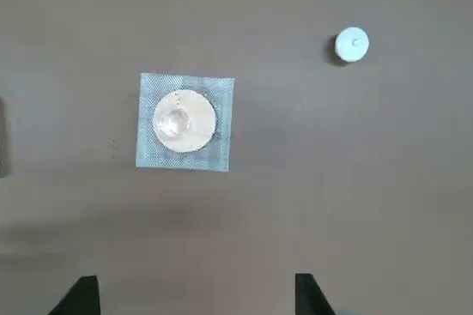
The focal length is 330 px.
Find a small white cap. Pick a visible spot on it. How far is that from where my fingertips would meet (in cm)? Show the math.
Where the fingertips would meet: pixel (200, 276), depth ≈ 15.6 cm
Small white cap: pixel (352, 45), depth ≈ 51.8 cm
Ahead = object depth − fingertip depth = 51.8 − 15.6 = 36.2 cm
Right of the fingertips ≈ 21.9 cm
Down from the fingertips ≈ -23.5 cm
Straight-line distance = √(ahead² + right² + down²) = √(36.2² + 21.9² + (-23.5)²) = 48.4 cm
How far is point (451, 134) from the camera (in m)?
0.557
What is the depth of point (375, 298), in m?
0.595
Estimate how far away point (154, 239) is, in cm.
59.6
